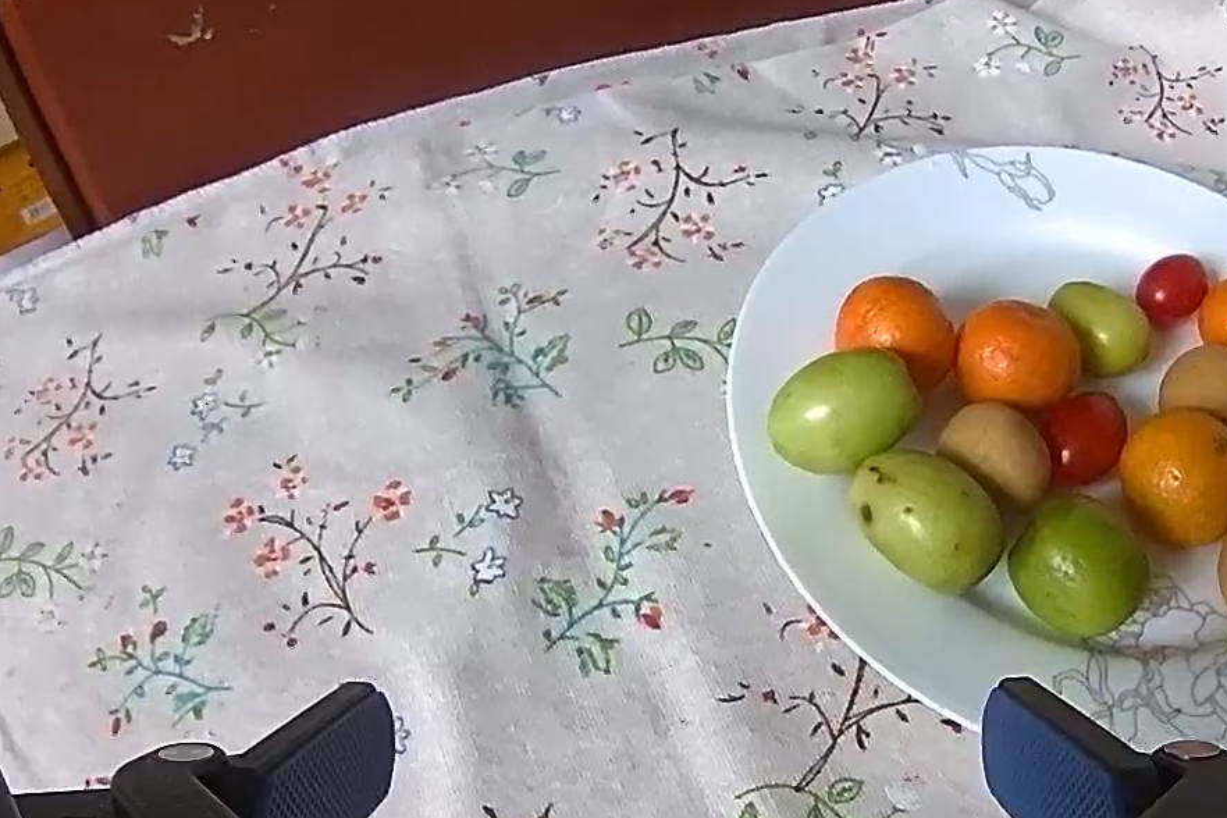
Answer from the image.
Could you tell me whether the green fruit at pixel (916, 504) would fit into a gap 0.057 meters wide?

Yes

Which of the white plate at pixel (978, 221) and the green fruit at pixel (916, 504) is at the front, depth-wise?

The green fruit

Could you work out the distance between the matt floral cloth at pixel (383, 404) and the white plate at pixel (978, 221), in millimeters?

~185 millimeters

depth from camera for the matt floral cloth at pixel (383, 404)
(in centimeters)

~28.1 centimeters

